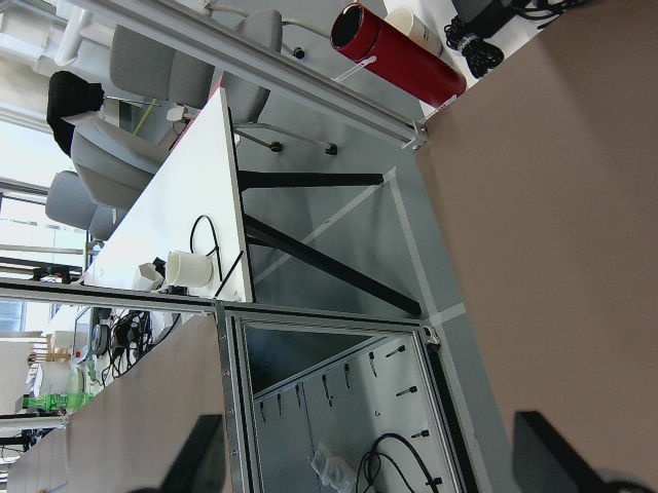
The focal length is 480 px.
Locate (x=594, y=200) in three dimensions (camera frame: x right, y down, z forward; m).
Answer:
(0.274, -0.050, 0.493)

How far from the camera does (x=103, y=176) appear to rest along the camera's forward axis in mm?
2195

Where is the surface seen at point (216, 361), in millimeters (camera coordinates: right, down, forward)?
(-243, 241, 1028)

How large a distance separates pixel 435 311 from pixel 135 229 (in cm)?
117.3

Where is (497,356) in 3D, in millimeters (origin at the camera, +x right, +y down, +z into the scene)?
(189, 122, 540)

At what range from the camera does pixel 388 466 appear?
1.506m

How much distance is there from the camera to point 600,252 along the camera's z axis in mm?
479

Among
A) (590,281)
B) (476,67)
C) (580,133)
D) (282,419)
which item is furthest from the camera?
(282,419)

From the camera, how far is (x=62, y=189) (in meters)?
2.461

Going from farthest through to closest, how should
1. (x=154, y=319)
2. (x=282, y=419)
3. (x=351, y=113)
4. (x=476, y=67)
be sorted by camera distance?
(x=282, y=419)
(x=154, y=319)
(x=476, y=67)
(x=351, y=113)

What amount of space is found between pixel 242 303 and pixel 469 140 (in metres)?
0.661

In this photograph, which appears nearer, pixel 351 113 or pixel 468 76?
pixel 351 113

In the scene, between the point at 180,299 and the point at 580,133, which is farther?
the point at 180,299

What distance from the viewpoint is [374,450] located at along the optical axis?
155.1 cm

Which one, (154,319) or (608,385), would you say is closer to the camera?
(608,385)

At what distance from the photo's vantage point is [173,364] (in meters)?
1.198

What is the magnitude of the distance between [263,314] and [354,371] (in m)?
0.672

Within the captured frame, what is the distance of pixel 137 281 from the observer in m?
1.482

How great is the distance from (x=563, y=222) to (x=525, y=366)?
0.524ft

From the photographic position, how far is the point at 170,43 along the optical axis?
449mm

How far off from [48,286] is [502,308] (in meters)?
0.776

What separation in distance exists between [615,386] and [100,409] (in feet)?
5.102

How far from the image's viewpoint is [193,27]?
1.467 feet
